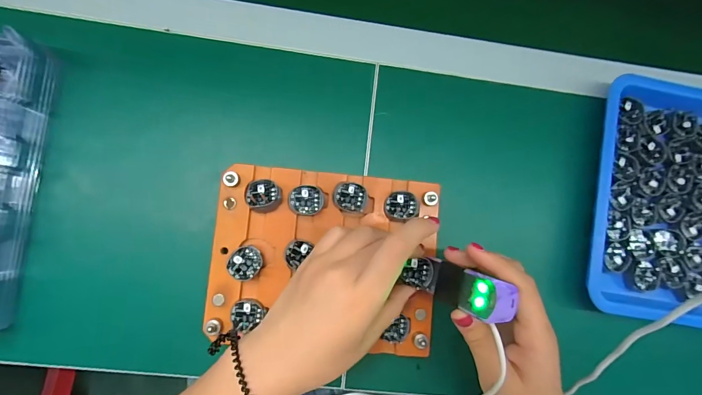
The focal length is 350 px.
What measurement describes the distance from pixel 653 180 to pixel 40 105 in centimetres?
54.7

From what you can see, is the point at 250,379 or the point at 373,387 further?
the point at 373,387

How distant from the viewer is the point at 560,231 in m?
0.338

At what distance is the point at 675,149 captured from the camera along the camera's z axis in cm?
33.6

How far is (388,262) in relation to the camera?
0.205 meters

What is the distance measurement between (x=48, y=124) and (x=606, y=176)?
487 millimetres

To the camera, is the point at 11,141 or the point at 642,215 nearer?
the point at 11,141

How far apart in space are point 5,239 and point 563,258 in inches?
18.98

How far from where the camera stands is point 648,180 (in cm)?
33.6

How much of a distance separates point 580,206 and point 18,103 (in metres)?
0.488

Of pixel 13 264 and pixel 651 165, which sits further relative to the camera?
pixel 651 165

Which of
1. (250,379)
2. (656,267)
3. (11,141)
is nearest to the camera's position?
(250,379)

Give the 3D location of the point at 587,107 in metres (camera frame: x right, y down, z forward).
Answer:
(0.221, -0.084, 0.331)

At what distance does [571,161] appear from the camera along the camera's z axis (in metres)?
0.331

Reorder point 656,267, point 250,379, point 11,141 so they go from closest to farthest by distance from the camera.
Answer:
point 250,379 < point 11,141 < point 656,267

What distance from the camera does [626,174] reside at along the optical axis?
328 millimetres

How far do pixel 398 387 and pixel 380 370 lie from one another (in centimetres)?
2.0

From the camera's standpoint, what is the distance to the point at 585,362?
0.429 meters

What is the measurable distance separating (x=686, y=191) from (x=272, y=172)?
0.383 meters

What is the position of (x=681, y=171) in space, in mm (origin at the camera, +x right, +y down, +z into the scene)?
(312, -24, 334)

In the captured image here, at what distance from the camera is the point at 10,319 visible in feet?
0.947

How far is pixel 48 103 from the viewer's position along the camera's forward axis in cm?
29.5

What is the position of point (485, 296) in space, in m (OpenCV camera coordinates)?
(0.084, 0.062, 0.221)
